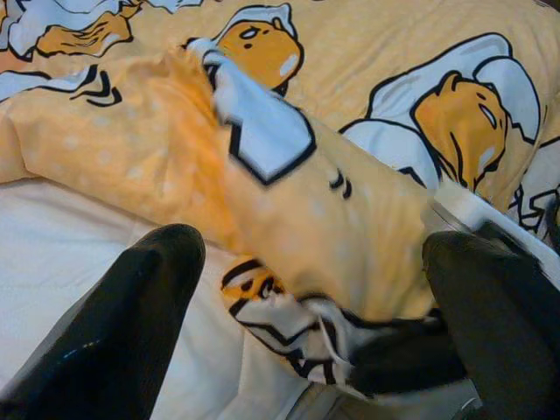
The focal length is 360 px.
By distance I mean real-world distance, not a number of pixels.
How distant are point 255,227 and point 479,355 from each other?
152mm

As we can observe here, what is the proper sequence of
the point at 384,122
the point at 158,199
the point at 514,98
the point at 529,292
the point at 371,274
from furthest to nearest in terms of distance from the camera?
the point at 514,98
the point at 384,122
the point at 158,199
the point at 371,274
the point at 529,292

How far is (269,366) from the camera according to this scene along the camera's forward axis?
0.262 meters

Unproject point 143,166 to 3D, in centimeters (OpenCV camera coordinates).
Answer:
(-10.9, -3.4, 27.6)

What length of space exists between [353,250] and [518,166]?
0.337 metres

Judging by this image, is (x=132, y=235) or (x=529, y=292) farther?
(x=132, y=235)

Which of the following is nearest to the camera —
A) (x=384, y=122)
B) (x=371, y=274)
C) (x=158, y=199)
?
(x=371, y=274)

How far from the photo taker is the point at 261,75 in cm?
39.8

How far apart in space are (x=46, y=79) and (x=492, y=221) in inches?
17.83

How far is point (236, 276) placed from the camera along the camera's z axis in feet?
0.793

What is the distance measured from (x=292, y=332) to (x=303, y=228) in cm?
7.6

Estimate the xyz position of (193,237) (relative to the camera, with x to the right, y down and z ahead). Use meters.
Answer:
(-0.025, 0.007, 0.098)

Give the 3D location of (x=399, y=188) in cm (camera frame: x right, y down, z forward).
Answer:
(8.0, -1.6, 24.7)

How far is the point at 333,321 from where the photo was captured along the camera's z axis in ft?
0.683

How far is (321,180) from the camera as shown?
0.727 feet

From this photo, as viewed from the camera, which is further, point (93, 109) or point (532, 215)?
point (532, 215)

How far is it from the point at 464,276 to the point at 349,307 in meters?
0.136

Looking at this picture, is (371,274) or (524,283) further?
(371,274)

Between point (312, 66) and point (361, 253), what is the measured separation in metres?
0.273

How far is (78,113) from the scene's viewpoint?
275mm

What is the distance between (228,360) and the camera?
251 mm

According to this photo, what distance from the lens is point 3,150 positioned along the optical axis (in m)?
0.284

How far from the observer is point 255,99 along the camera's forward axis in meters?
0.239
